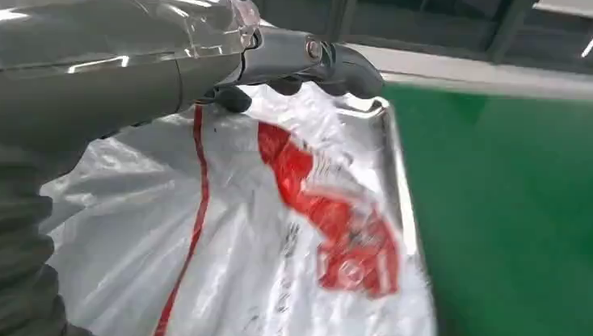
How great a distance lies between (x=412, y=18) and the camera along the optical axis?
2720mm

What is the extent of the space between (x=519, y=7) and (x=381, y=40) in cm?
103.4

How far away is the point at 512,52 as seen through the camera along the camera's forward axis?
2.869m

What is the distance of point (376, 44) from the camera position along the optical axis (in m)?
2.790

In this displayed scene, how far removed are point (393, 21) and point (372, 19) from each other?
0.167 metres

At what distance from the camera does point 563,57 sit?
2924mm

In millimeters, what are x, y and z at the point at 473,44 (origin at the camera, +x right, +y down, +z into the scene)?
(1428, -998, 2846)

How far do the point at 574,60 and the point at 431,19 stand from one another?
4.261 feet

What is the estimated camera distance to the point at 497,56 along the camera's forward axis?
2.841m

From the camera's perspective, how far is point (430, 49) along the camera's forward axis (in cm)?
284.0

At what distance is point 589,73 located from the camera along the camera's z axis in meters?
2.995

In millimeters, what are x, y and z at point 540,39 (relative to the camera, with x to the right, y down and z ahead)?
(1962, -1035, 2827)

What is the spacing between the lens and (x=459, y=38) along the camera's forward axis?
2817 millimetres

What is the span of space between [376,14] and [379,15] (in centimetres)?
2.5
